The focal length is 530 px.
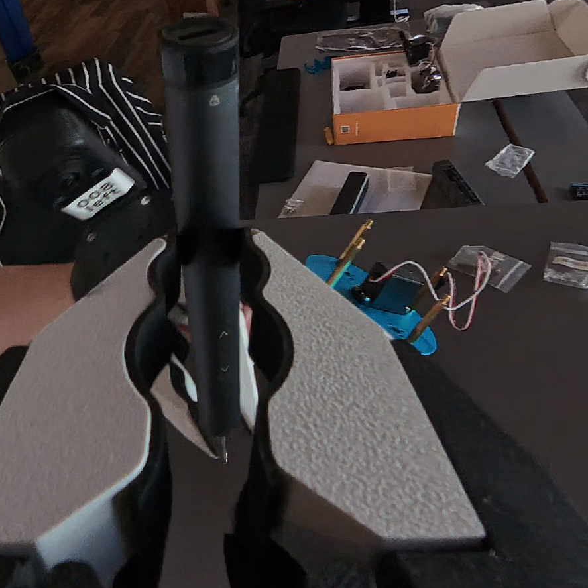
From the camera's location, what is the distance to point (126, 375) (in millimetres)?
85

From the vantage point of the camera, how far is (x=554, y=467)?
15.82 inches

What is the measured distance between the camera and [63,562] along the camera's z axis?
60mm

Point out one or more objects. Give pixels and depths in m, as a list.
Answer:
- dark pen-shaped screwdriver (201, 197): 0.121 m

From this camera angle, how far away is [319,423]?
0.265 feet

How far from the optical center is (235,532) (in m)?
0.374

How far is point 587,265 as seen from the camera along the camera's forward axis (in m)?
0.532
